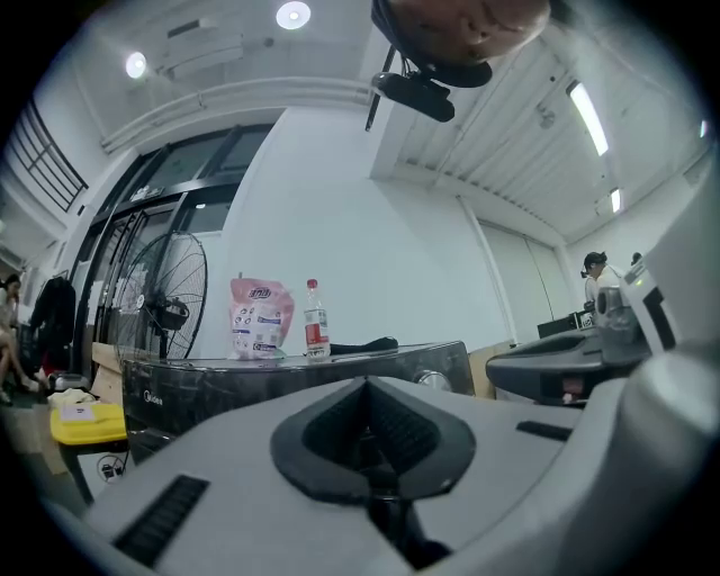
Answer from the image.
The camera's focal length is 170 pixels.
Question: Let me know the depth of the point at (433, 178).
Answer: Roughly 1.625 meters from the viewpoint.

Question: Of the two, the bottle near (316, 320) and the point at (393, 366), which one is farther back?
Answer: It would be the bottle near (316, 320).

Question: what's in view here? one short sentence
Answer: A pink pouch and a bottle on a black Midea appliance, with a big fan, a yellow-topped bin, a gripper and a few people around.

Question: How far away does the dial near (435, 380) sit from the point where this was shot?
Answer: Depth: 0.190 meters.

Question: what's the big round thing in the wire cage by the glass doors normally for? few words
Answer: blowing air to cool people

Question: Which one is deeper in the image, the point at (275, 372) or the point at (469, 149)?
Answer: The point at (469, 149) is more distant.

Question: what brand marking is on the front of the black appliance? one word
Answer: Midea

